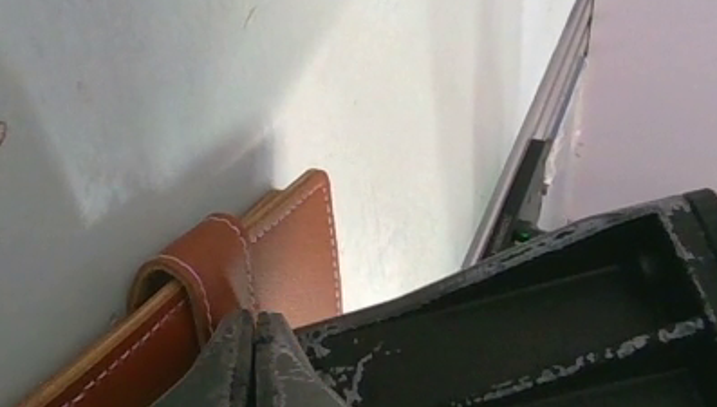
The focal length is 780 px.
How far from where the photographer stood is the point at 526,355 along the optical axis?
145 mm

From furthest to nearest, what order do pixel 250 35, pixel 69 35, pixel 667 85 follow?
pixel 667 85 > pixel 250 35 > pixel 69 35

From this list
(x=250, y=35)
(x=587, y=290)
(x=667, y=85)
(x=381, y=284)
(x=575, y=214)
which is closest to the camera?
(x=587, y=290)

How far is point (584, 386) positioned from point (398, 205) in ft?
0.529

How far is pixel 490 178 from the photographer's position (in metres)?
0.452

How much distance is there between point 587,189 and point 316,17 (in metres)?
0.674

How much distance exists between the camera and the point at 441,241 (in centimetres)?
37.2

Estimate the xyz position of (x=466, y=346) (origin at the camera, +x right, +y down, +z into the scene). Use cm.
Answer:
(2.0, 2.7, 14.8)

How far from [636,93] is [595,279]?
24.93 inches

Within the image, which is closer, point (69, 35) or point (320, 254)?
point (69, 35)

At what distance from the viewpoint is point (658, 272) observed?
0.468ft

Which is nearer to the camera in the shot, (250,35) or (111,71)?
(111,71)

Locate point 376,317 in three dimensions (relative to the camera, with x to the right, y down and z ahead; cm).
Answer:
(0.3, 2.3, 15.5)

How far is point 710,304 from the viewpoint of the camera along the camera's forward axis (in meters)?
0.130

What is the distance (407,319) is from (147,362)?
0.168ft

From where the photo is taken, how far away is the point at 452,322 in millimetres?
151

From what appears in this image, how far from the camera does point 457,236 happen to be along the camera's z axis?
0.402 metres

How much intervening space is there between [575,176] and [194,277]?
715 mm

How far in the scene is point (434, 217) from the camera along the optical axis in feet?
1.144

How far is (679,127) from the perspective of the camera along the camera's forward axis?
0.743 meters

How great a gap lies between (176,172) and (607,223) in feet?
0.267

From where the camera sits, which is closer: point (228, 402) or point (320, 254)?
point (228, 402)

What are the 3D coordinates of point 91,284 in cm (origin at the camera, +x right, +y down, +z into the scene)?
(-4.8, 1.4, 13.3)
